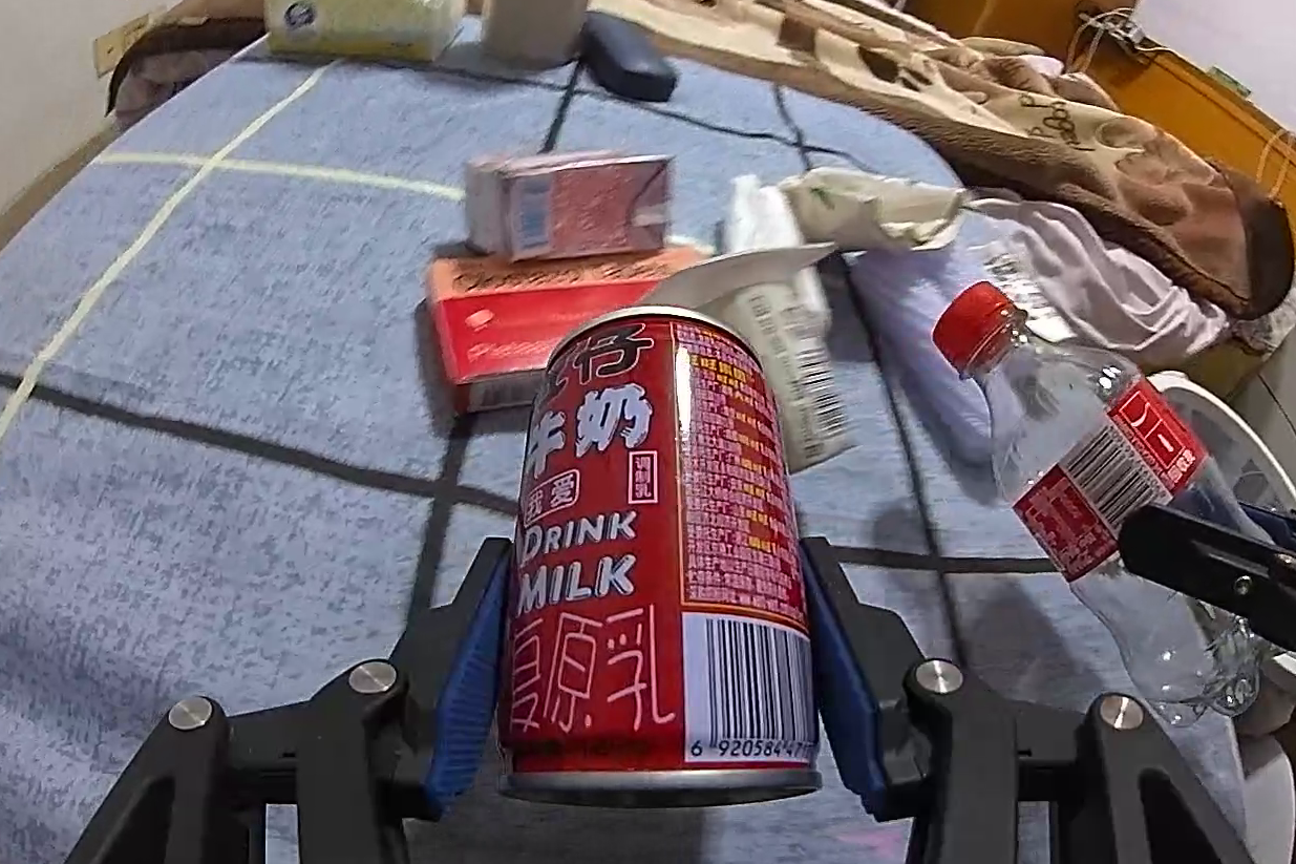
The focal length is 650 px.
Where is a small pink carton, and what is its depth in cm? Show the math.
Pixel: (573, 206)
Opposite edges: (465, 210), (669, 202)
Size in pixels = √((669 − 465)² + (210 − 202)²) = 204 px
Actual size ≈ 7.9 cm
Distance from the camera = focal length × actual size / size in pixels = 650 × 7.9 / 204 = 25.2 cm
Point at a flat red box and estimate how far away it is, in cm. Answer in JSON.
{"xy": [508, 322], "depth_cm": 20.9}
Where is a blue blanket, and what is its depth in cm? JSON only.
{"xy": [141, 383], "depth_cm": 16.6}
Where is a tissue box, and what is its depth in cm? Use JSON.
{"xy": [368, 11], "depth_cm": 35.7}
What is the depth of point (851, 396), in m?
0.256
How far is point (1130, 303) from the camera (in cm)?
69.3
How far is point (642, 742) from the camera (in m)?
0.073
